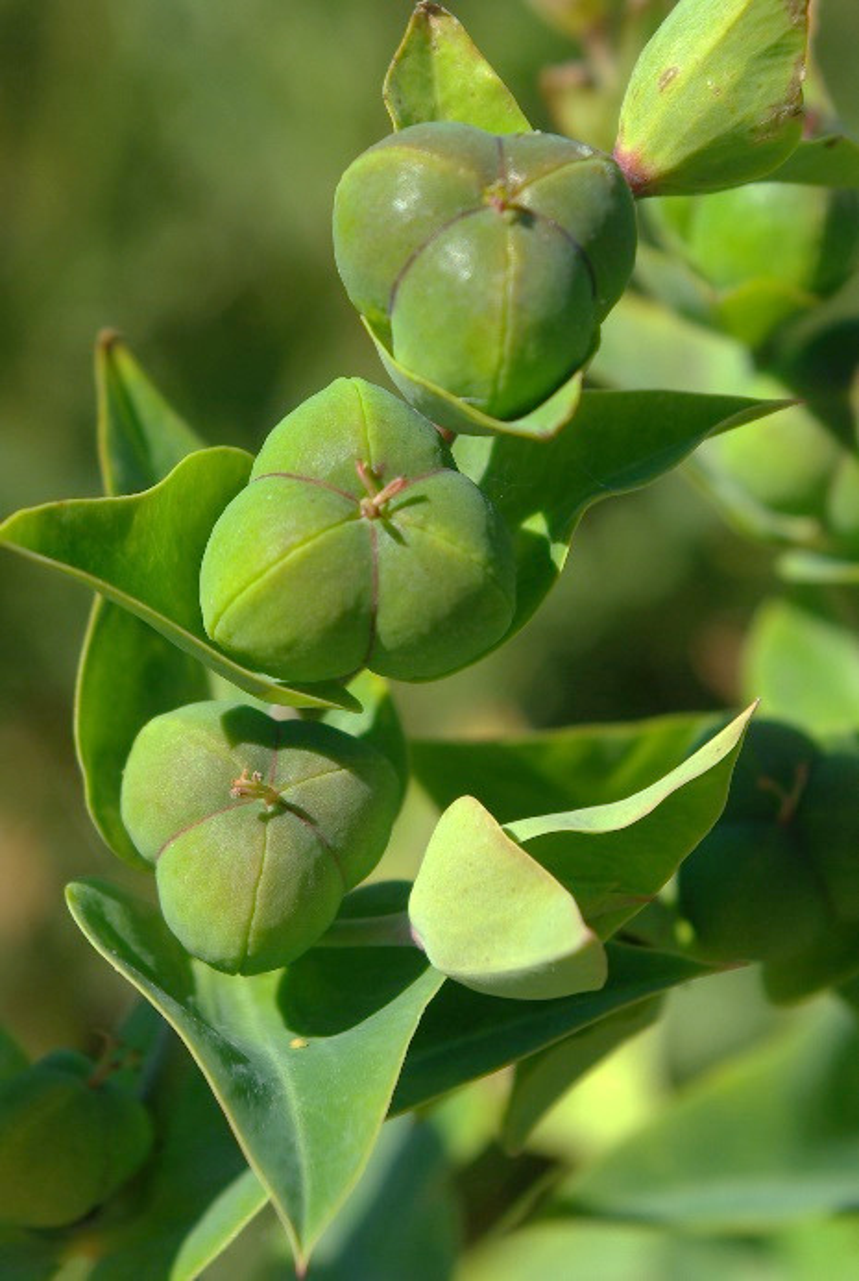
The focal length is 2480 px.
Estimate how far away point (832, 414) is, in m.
0.142
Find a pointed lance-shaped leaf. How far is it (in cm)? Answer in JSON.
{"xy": [111, 631], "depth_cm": 12.0}
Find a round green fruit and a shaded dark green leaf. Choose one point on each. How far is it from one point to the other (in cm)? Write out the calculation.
Round green fruit: at (359, 549), depth ≈ 10.2 cm
Shaded dark green leaf: at (268, 1056), depth ≈ 10.9 cm
Offset across the image ≈ 2.2 cm
Depth offset = 10.9 - 10.2 = 0.7 cm
Straight-line distance = √(offset across the image² + depth offset²) = √(2.2² + 0.7²) = 2.3 cm
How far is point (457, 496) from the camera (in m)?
0.103
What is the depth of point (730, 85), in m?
0.106
